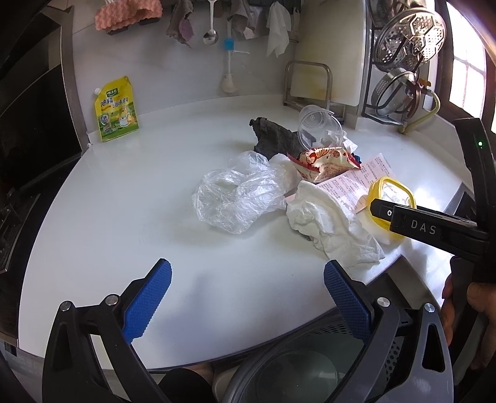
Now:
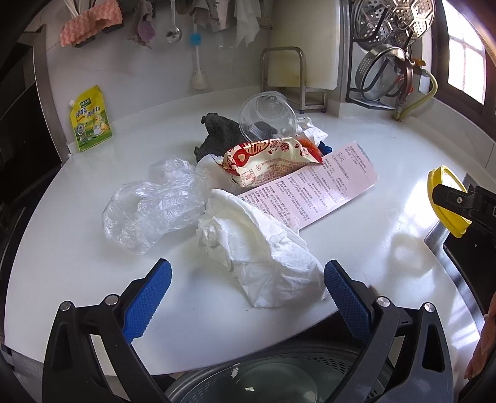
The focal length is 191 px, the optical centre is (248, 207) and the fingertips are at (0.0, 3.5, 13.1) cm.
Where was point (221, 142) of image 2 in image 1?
[274, 144]
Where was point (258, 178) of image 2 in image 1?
[318, 176]
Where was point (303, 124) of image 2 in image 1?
[340, 136]
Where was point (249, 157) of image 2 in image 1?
[316, 159]
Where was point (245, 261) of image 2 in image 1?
[331, 233]
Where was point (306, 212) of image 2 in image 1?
[354, 204]
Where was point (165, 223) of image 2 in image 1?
[262, 206]
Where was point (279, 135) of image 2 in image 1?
[319, 143]
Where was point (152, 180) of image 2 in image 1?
[236, 169]
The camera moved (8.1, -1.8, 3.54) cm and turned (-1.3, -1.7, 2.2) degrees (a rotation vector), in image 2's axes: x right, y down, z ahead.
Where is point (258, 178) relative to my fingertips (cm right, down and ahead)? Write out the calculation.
In image 1: (318, 176)
Lens distortion: too large to triangulate
Depth by eye ≈ 17.6 cm
Right of the camera = (x − centre x) × depth / focal length = (258 − 248) × 17.6 / 191 = 0.9 cm
Down from the camera = (y − centre y) × depth / focal length = (178 − 207) × 17.6 / 191 = -2.7 cm
From the fingertips = (right, down, depth) − fingertips = (0.9, -2.7, 17.6) − (0.0, 3.5, 13.1) = (0.9, -6.2, 4.5) cm
Between the fingers? no
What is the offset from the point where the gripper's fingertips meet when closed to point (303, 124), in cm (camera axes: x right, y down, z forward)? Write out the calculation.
In image 1: (340, 136)
Lens distortion: too large to triangulate
Depth by eye ≈ 22.7 cm
Right of the camera ≈ 7.3 cm
Down from the camera ≈ -10.9 cm
From the fingertips = (right, down, depth) − fingertips = (7.3, -10.9, 22.7) − (0.0, 3.5, 13.1) = (7.3, -14.4, 9.6) cm
Between the fingers? no
